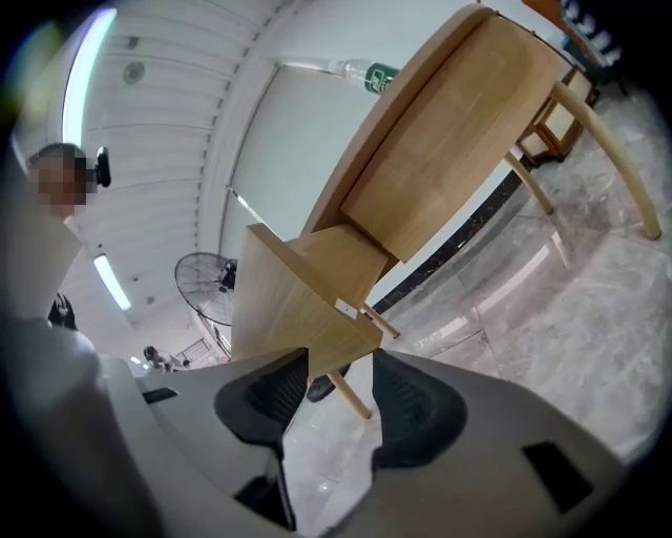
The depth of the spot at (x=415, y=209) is 0.193 m.
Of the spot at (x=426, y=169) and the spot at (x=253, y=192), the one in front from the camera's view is the spot at (x=426, y=169).
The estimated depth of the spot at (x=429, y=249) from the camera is 1.118 m.
